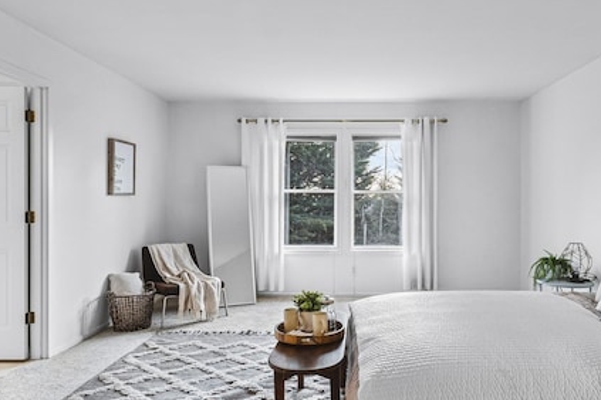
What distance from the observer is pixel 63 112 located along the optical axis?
4.26 m

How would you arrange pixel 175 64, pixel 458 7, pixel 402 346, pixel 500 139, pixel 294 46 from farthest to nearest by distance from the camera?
pixel 500 139, pixel 175 64, pixel 294 46, pixel 458 7, pixel 402 346

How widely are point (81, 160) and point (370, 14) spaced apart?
2806mm

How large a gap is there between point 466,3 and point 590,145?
2.07 metres

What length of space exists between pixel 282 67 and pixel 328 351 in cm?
291

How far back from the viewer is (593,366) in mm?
1746

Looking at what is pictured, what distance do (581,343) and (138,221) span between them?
4.74m

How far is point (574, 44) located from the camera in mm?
3756

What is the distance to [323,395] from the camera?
312cm

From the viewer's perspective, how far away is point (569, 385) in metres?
1.68

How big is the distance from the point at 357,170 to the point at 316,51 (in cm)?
239

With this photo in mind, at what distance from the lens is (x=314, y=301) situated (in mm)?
2741

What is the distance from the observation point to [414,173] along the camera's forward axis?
606 cm

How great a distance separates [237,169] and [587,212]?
3.84 metres

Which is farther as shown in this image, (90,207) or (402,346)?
(90,207)

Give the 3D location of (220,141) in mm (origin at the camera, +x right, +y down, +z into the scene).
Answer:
(-980, -742, 6395)

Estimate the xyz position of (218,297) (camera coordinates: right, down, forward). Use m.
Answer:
(-0.83, 1.00, 5.28)

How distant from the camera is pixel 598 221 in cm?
407

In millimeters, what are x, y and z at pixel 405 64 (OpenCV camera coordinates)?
(954, -1225, 4433)

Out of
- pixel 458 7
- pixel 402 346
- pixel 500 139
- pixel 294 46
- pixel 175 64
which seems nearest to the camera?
pixel 402 346

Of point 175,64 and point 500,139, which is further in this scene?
point 500,139

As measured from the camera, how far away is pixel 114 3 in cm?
325

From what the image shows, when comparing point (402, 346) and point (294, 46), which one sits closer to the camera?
point (402, 346)
